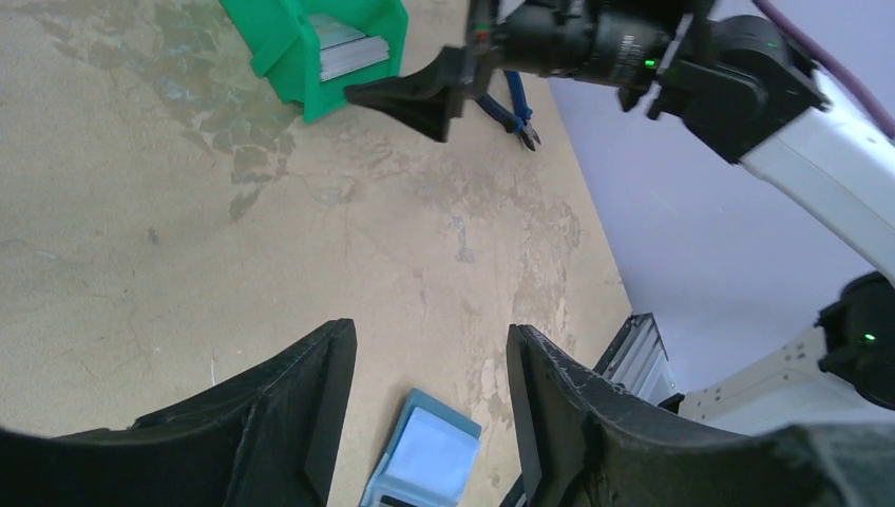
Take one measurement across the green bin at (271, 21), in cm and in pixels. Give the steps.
Physical size ~ 12.9 cm
Edge pixels: (251, 60), (400, 60)
Size in pixels = 400 - 251 = 149 px
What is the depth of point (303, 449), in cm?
9.7
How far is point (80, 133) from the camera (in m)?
0.279
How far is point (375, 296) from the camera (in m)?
0.414
